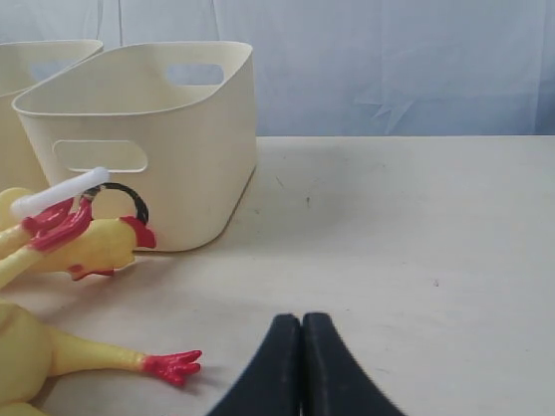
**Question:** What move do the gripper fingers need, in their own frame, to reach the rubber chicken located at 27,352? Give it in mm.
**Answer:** left by 168 / down by 114 / forward by 160

